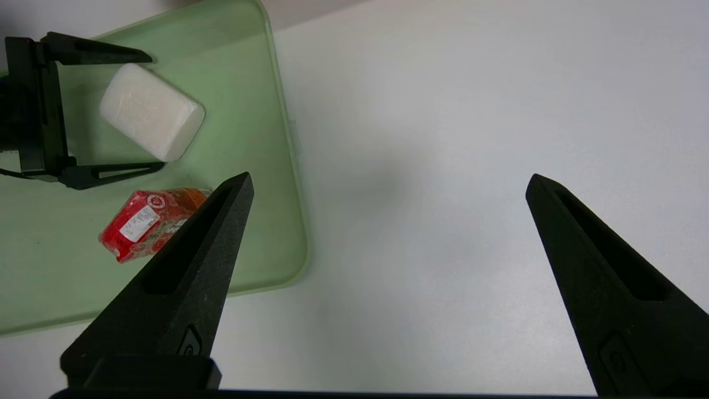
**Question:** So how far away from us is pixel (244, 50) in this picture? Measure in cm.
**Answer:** 33.1 cm.

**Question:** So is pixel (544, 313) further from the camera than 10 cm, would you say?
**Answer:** Yes.

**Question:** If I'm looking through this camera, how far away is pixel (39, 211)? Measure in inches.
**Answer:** 14.4 in.

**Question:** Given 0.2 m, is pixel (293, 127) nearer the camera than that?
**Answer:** No.

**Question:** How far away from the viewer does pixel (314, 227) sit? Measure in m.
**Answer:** 0.313 m.

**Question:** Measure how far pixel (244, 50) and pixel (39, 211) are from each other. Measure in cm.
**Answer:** 27.0 cm.

